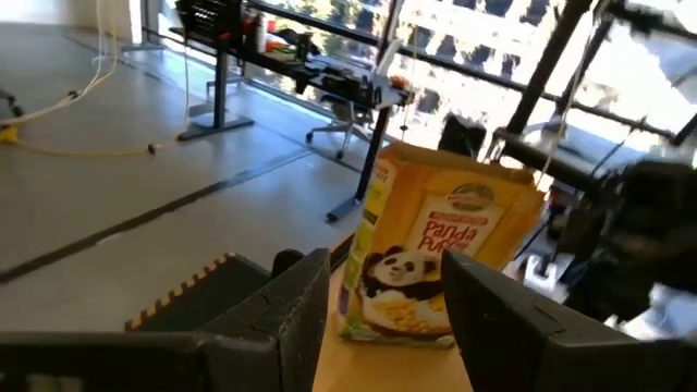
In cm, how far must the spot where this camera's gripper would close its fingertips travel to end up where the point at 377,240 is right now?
27.0

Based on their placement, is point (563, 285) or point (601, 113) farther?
point (601, 113)

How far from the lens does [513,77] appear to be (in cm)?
287.5

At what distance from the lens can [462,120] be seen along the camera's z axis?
3.106 meters

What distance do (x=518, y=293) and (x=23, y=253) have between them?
1987mm

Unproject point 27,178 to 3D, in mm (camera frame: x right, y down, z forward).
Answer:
(-1732, -115, 1863)

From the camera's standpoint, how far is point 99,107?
2.703m

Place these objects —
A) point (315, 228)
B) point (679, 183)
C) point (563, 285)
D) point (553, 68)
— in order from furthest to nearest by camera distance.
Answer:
1. point (315, 228)
2. point (553, 68)
3. point (563, 285)
4. point (679, 183)

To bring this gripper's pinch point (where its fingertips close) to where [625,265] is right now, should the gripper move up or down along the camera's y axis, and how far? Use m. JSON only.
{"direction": "down", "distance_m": 0.038}

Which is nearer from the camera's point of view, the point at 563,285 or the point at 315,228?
the point at 563,285

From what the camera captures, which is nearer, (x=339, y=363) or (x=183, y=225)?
(x=339, y=363)

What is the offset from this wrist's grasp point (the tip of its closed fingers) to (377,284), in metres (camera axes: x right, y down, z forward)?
(0.020, 0.081, 0.306)

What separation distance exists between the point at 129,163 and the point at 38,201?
1.745 feet

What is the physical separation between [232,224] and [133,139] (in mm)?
1141

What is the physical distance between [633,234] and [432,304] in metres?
0.222

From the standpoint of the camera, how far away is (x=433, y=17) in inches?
117.20

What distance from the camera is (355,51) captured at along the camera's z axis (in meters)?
3.384

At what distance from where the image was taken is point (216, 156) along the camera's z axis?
2.508 m

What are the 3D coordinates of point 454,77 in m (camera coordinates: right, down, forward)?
(0.907, -1.073, 3.096)

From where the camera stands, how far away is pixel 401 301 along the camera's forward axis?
429 mm

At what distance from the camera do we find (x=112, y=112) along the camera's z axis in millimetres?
2688

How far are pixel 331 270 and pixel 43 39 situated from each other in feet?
15.443

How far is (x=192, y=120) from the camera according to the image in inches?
112.86

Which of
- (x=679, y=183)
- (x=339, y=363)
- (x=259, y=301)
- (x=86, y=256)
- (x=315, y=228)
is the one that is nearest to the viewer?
(x=259, y=301)

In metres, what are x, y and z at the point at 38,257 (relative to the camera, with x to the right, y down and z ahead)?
(-1.309, 0.242, 1.457)

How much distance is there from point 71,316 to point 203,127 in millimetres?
1829

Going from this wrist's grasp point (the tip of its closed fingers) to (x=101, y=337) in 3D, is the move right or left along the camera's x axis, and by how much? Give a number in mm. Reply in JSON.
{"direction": "left", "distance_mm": 36}
